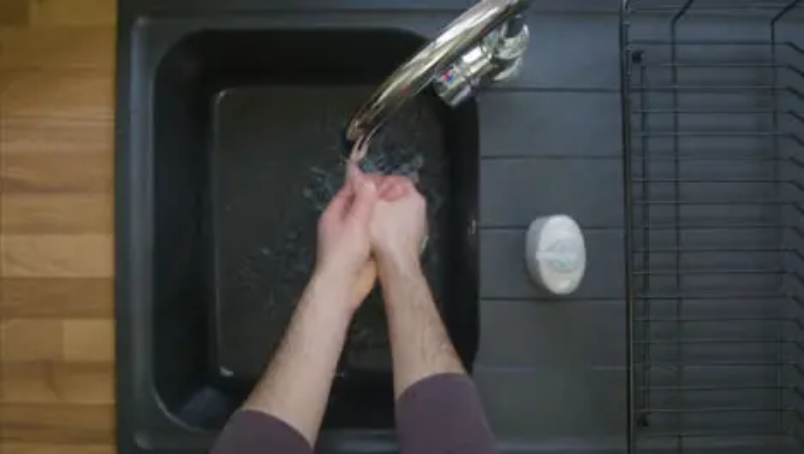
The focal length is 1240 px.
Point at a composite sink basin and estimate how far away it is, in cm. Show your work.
Location: (261, 215)
Edge pixels: (169, 435), (354, 30)
Size in pixels = √((354 - 169)² + (435 - 30)²) = 445 px
Real size ≈ 49.6 cm
Depth = focal length · real size / size in pixels = 1240 · 49.6 / 445 = 138.2 cm
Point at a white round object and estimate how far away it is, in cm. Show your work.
Location: (555, 253)
Edge pixels: (550, 217), (562, 293)
Size in pixels = √((562 - 550)² + (293 - 217)²) = 77 px
Real size ≈ 7.6 cm
Depth = focal length · real size / size in pixels = 1240 · 7.6 / 77 = 122.4 cm
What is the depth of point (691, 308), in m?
1.27
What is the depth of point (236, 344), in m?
1.38
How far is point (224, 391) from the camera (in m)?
1.37
